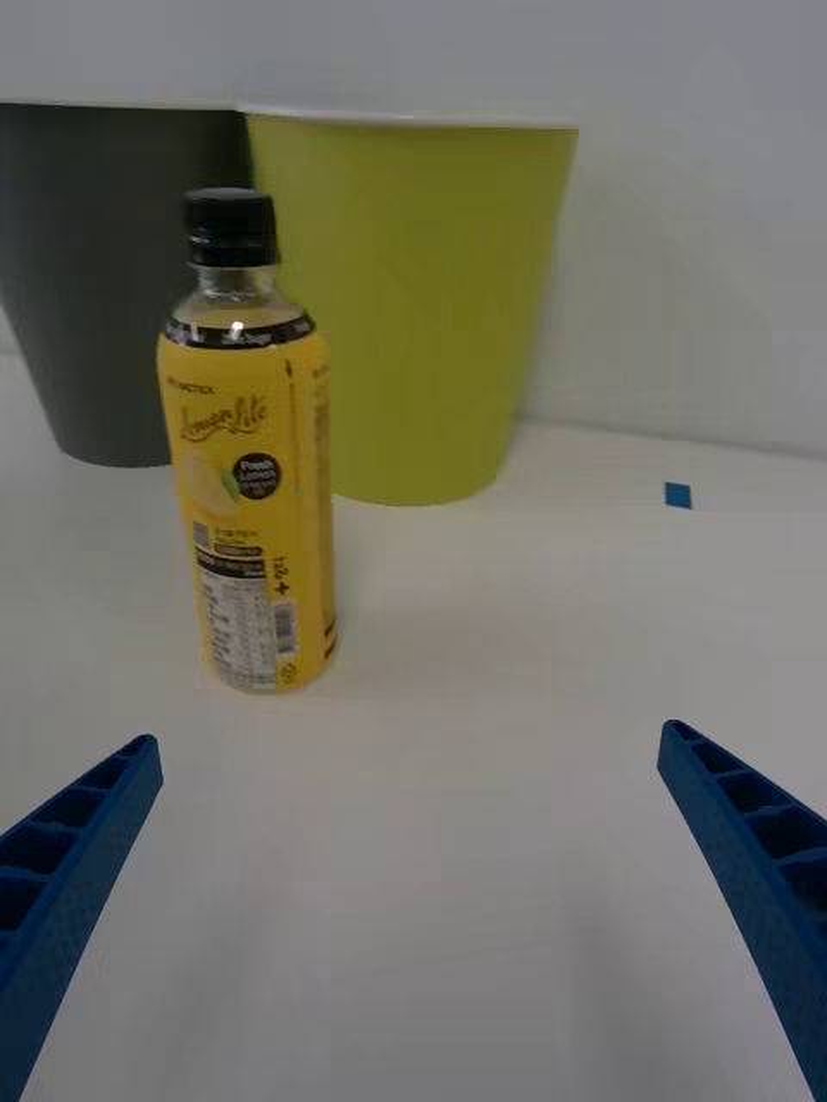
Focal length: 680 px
Teleop here, how wide is the bottle so I can set the jaws?
I'd say 5.9 centimeters.

how long is the thing, the bottle
I'd put the bottle at 20.2 centimeters.

